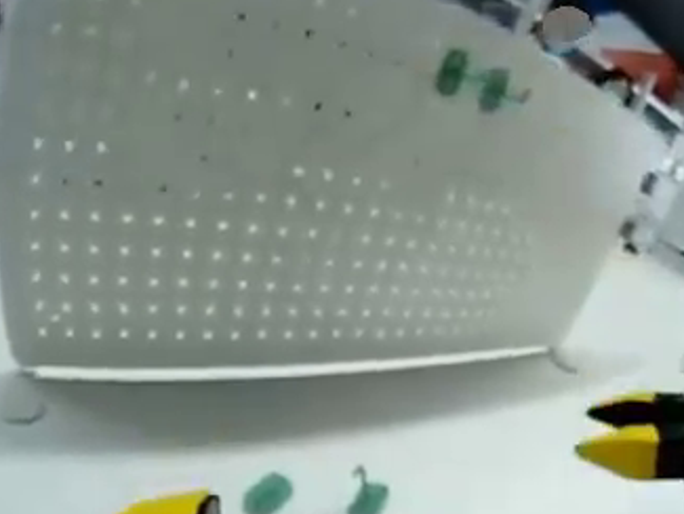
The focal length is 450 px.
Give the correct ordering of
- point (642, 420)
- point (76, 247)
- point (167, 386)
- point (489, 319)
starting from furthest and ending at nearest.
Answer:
point (489, 319) → point (167, 386) → point (76, 247) → point (642, 420)

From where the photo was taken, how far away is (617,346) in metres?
0.709

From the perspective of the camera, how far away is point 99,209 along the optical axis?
300 millimetres

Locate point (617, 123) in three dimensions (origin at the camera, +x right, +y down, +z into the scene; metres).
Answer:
(0.325, -0.172, 0.452)

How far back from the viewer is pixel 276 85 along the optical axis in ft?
1.014

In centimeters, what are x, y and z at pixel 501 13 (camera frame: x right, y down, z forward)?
(99.9, -170.6, 262.1)

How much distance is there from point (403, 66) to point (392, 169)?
0.089 metres

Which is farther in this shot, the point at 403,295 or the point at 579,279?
the point at 579,279

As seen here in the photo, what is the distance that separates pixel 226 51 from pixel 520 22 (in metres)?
2.681

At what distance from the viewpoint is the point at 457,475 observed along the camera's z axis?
14.38 inches

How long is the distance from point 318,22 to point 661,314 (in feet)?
3.765

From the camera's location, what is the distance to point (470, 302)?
49.9cm

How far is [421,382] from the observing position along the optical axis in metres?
0.488

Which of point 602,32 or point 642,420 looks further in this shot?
point 602,32

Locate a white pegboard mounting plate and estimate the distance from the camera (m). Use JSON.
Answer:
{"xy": [255, 171], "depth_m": 0.336}

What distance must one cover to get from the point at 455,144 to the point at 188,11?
10.08 inches

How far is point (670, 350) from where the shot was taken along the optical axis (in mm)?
758

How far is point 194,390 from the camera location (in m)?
0.389
